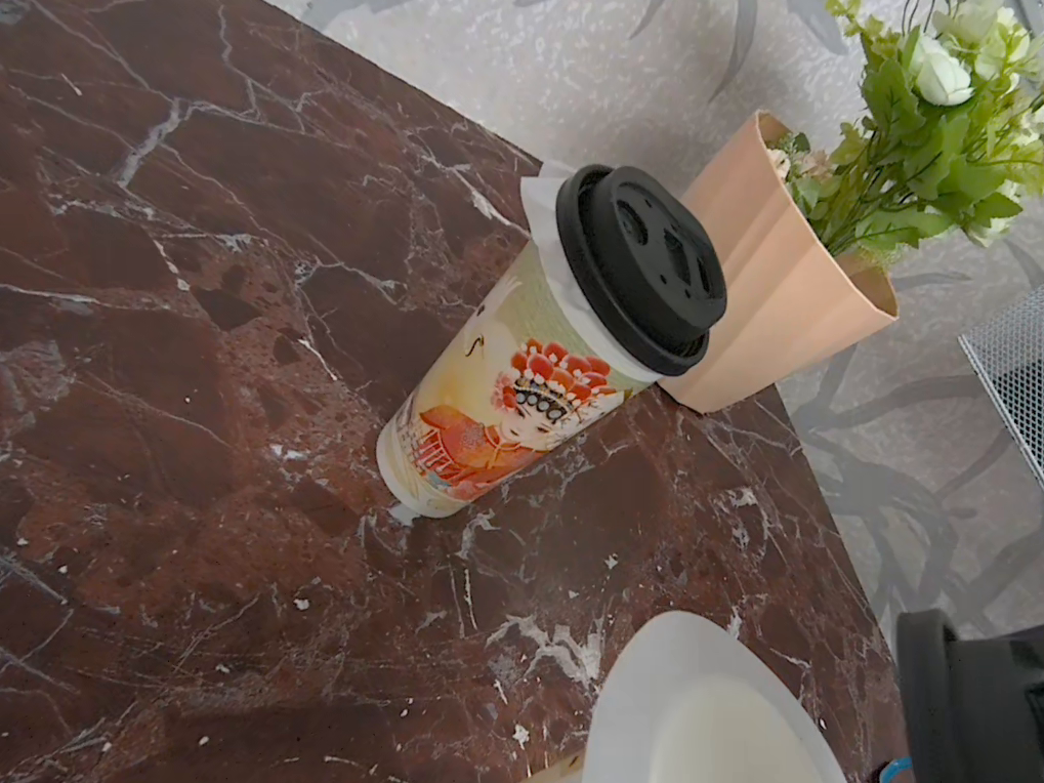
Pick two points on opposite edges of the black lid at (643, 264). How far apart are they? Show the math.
Real size ~ 8.2 cm
Edge pixels: (573, 176), (706, 342)
Apparent size = sqrt((706 - 573)**2 + (342 - 176)**2) = 213 px
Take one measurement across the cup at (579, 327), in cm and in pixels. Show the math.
Real size ~ 16.0 cm
Edge pixels: (486, 491), (660, 186)
Apparent size = sqrt((660 - 486)**2 + (491 - 186)**2) = 351 px
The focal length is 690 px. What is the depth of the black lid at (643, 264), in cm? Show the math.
Distance from the camera = focal length * real size / apparent size = 690 * 8.2 / 213 = 26.6 cm
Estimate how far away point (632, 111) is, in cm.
70.1
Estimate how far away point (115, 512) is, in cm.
27.1
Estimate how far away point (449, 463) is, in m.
0.342
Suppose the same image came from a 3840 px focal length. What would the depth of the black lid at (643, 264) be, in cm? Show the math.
Distance from the camera = focal length * real size / apparent size = 3840 * 8.2 / 213 = 147.8 cm
